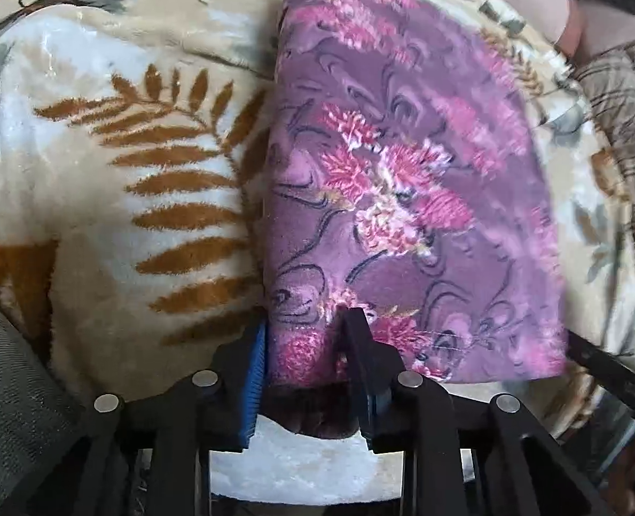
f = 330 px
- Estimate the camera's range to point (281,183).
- 4.7 in.
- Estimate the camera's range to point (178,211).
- 5.4 in.
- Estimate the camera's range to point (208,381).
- 2.9 in.
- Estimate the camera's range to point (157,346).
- 4.8 in.
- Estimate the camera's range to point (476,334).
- 5.3 in.
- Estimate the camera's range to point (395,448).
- 2.7 in.
